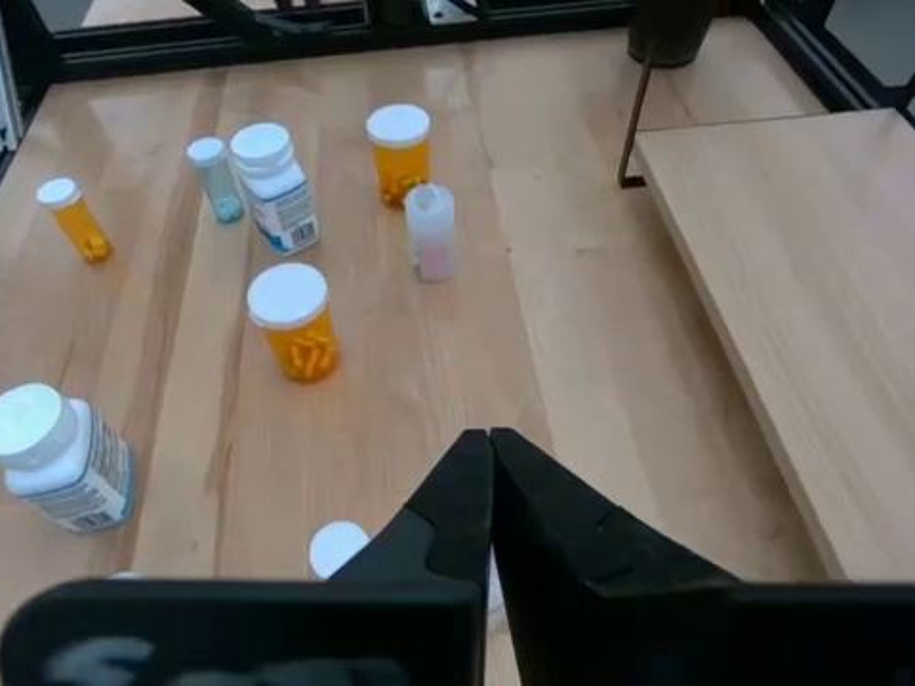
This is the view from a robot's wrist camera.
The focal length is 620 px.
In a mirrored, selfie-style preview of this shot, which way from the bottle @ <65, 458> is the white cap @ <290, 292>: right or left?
left
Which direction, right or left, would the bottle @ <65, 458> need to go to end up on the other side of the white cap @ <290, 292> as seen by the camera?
right
